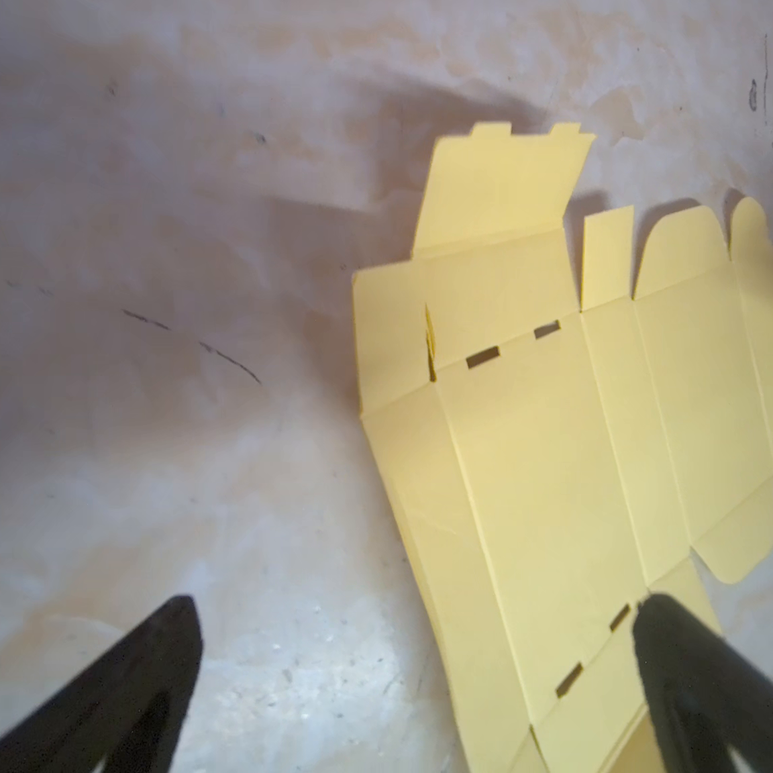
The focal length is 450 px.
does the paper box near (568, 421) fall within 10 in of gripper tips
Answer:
yes
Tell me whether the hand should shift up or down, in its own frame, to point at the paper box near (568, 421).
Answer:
down
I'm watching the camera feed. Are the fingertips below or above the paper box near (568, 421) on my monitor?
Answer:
below
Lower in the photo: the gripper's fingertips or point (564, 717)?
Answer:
point (564, 717)
